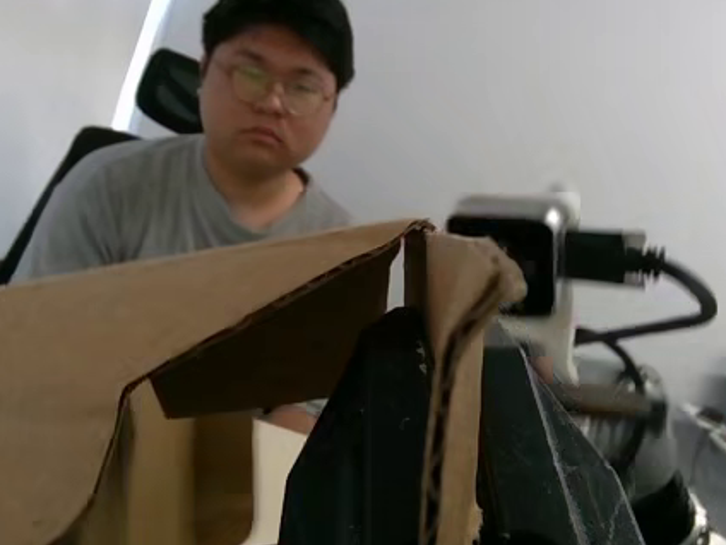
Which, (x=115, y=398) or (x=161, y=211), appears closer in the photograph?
(x=115, y=398)

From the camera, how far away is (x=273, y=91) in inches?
34.47

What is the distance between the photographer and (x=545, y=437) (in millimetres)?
69

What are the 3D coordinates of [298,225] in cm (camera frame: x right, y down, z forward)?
(-9.0, -6.7, 95.4)

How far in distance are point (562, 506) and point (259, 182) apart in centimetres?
88.3

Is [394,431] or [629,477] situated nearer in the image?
[394,431]

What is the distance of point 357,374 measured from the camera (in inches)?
2.93

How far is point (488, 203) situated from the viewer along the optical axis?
0.26 meters

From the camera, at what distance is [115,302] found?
89mm

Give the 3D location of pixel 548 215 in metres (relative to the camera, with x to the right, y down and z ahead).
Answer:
(0.067, -0.021, 0.242)

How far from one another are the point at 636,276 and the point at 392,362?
0.18m

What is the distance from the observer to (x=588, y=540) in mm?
63

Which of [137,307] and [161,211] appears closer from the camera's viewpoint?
[137,307]

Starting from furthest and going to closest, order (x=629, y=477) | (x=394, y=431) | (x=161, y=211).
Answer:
(x=161, y=211) > (x=629, y=477) > (x=394, y=431)

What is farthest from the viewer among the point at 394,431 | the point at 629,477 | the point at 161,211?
the point at 161,211

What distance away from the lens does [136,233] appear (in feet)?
3.07

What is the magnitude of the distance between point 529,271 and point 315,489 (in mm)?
197

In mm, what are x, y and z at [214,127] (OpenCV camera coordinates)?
(-197, -193, 895)

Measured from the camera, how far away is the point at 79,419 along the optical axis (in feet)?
0.24

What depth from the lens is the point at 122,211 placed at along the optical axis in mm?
935

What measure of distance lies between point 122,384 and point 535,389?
46 mm

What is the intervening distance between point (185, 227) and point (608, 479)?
91.1cm

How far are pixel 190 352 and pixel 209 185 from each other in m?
0.89
